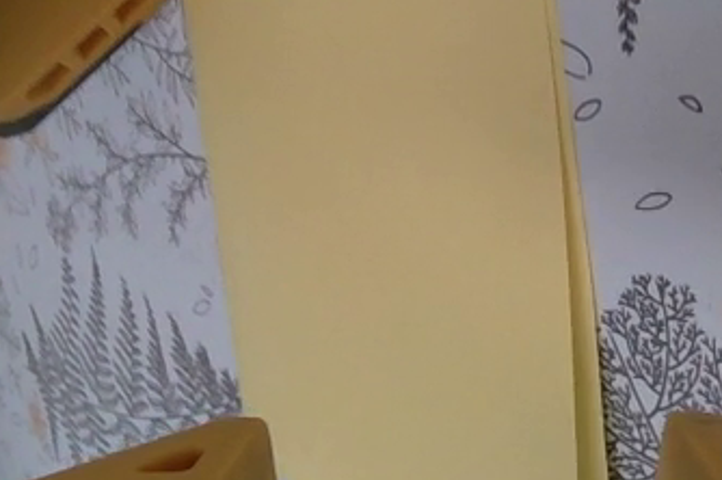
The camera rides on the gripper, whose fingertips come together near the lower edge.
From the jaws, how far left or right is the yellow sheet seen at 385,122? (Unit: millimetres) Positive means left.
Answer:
+14
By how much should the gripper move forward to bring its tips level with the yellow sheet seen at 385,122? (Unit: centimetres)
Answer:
6.6
